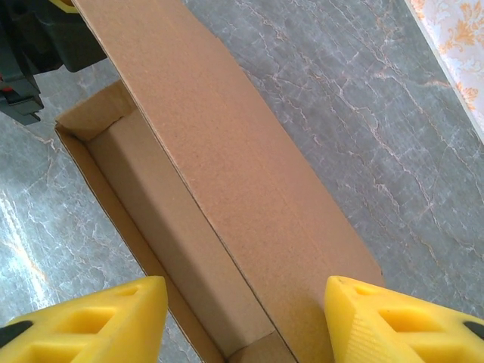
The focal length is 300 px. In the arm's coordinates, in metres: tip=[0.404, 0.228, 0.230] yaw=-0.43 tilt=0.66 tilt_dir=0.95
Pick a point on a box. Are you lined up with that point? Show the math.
Box: at (215, 202)
Spot straight below the gripper: (246, 290)
Offset right in the picture ≈ -0.010 m
Offset up in the picture ≈ 0.027 m
Picture right, in the arm's axes = (cos(yaw), sin(yaw)) = (cos(-0.43), sin(-0.43)) = (0.909, -0.417)
Picture up, in the arm's axes = (-sin(yaw), cos(yaw)) = (0.417, 0.909)
Move = offset right × picture right + offset up × picture up = -0.010 × (0.909, -0.417) + 0.027 × (0.417, 0.909) = (0.002, 0.029) m
Target = tip + move = (0.404, 0.228) + (0.002, 0.029) = (0.406, 0.257) m
Distance to move = √(0.002² + 0.029²) = 0.029 m
Lined up (within 0.02 m)? 0.029 ≥ 0.02, so no
